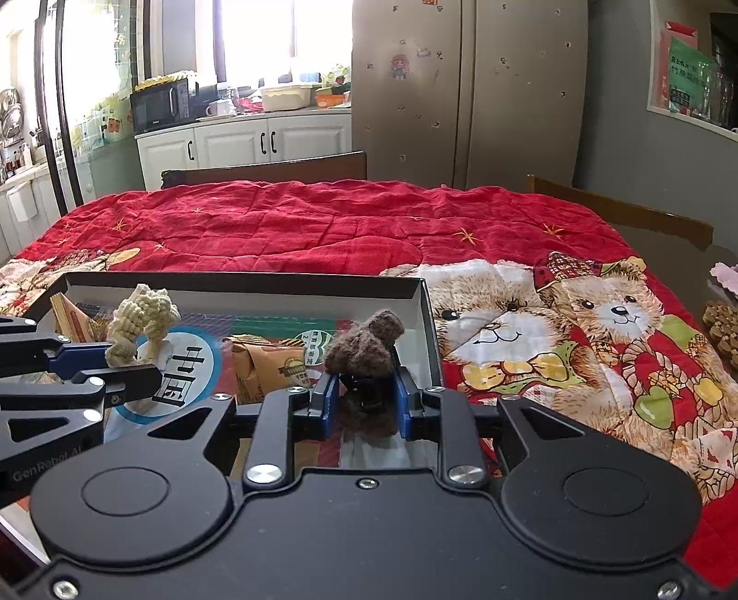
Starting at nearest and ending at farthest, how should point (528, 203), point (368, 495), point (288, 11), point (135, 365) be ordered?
point (368, 495)
point (135, 365)
point (528, 203)
point (288, 11)

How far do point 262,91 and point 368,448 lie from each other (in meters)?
1.900

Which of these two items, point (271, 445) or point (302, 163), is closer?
point (271, 445)

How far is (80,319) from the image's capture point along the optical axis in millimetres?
180

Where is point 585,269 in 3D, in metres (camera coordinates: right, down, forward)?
(0.223, -0.022, 0.301)

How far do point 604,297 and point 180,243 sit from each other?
447 millimetres

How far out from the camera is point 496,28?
910 mm

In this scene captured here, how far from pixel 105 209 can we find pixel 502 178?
1.282m

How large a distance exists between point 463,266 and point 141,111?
7.135 feet

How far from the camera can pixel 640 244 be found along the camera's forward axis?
402 millimetres

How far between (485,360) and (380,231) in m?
0.201

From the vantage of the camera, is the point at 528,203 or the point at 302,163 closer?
the point at 528,203

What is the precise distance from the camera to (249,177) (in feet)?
2.132

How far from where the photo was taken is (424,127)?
3.824 feet

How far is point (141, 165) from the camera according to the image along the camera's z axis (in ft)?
5.924

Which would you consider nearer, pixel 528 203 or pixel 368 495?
pixel 368 495

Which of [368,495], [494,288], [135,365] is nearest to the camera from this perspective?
[368,495]

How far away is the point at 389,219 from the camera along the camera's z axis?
0.395m

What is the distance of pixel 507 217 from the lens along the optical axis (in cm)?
40.4

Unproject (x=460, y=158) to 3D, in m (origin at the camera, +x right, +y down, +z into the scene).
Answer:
(0.356, -0.505, 1.209)

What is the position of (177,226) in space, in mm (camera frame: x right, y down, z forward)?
(-242, -82, 387)

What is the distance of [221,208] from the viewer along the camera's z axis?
426 mm

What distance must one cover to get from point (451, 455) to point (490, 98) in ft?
4.349
